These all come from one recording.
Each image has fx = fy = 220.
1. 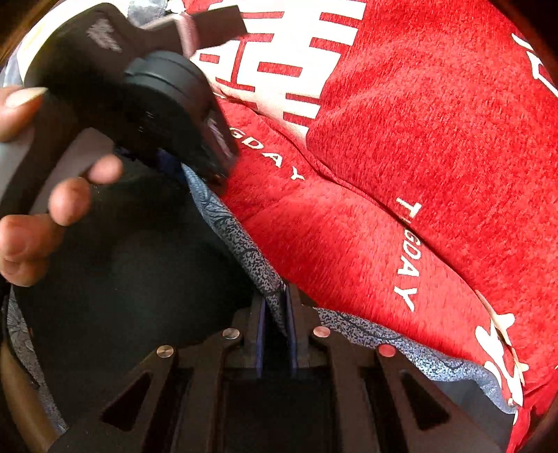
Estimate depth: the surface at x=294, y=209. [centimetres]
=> 25.5 centimeters
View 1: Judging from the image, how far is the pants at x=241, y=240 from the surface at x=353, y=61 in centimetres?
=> 28.2 centimeters
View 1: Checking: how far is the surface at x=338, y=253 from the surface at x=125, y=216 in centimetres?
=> 20.8 centimeters
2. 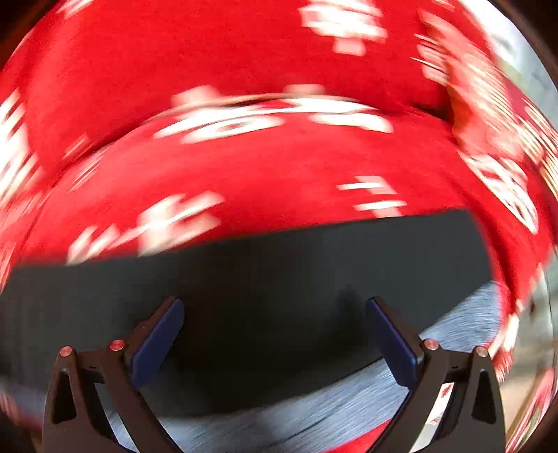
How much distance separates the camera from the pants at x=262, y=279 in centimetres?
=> 12.4 centimeters
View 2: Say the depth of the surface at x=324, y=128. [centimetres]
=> 28.0 centimeters
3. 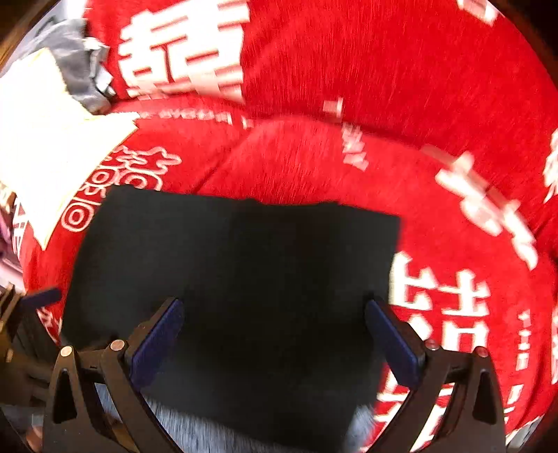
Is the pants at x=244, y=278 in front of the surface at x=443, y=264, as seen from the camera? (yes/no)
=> yes
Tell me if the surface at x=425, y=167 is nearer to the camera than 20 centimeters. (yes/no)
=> no
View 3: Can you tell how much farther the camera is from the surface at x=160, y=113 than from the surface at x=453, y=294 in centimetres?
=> 17.8 centimeters
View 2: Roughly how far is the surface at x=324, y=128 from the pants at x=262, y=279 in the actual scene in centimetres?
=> 25.6 centimeters
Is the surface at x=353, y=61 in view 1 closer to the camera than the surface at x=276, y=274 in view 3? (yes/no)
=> no
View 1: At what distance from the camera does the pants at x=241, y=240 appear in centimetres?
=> 12.4 centimeters
